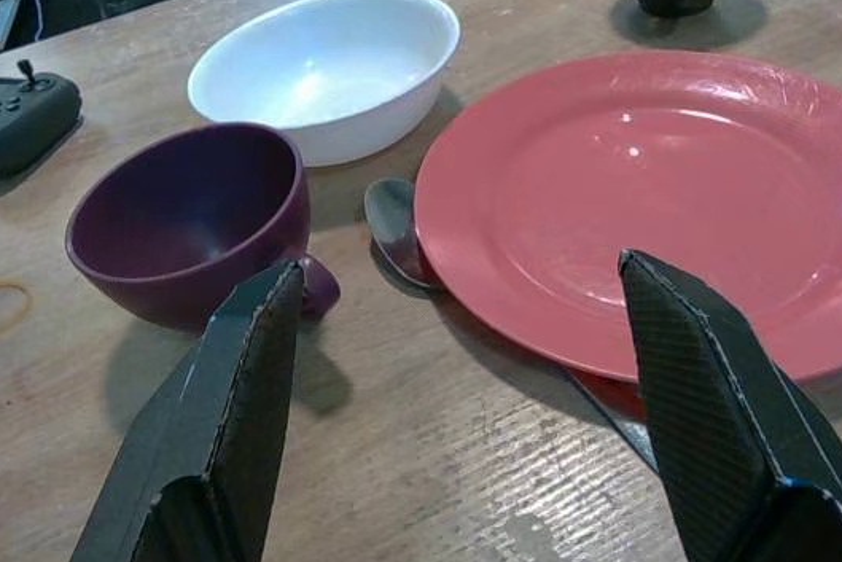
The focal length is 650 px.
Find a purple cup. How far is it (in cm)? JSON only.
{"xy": [188, 217], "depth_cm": 29.9}
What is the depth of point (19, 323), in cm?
32.1
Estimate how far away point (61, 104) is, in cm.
46.0
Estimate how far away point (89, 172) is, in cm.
42.2
